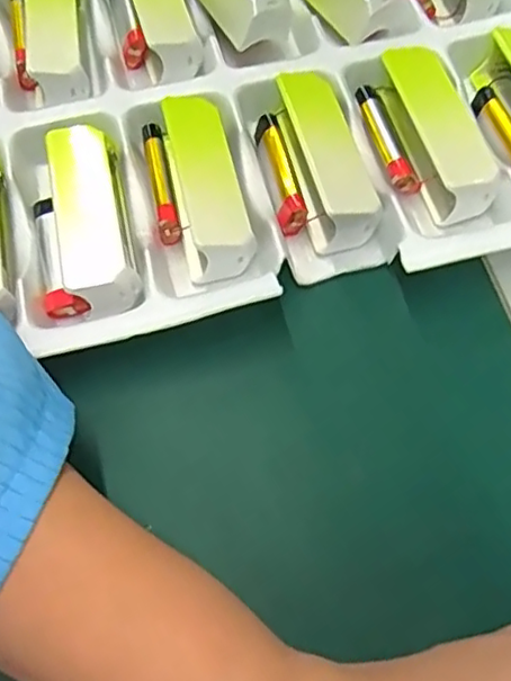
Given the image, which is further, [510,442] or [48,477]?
[510,442]

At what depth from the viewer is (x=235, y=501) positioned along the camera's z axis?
25.2 centimetres

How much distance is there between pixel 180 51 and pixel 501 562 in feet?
0.820

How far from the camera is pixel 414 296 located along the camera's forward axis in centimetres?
27.3

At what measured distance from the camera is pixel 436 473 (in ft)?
0.817

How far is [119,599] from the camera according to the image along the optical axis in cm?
17.4

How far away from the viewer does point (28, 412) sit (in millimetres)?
199

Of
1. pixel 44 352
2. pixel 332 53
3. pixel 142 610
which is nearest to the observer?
pixel 142 610

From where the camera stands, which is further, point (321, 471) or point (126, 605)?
point (321, 471)

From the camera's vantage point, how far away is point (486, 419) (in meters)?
0.253

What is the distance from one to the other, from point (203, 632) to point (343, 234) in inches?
6.49

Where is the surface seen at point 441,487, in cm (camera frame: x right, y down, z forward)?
(6.6, 5.2, 24.6)

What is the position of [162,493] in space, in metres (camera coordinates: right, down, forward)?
(-0.034, 0.055, 0.251)

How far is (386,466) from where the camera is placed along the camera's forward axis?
0.252m

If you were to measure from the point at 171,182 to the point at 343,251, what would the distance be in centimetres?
7.6

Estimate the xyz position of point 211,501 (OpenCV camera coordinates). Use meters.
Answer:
(-0.016, 0.058, 0.252)

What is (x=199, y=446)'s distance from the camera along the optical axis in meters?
0.255

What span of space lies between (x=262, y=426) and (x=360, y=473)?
40 mm

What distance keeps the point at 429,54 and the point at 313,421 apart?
171 mm

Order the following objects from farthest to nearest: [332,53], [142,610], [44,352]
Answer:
1. [332,53]
2. [44,352]
3. [142,610]

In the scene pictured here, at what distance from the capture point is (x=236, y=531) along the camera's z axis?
0.250 metres

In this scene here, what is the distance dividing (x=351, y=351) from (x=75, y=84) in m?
0.176

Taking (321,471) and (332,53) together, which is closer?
(321,471)
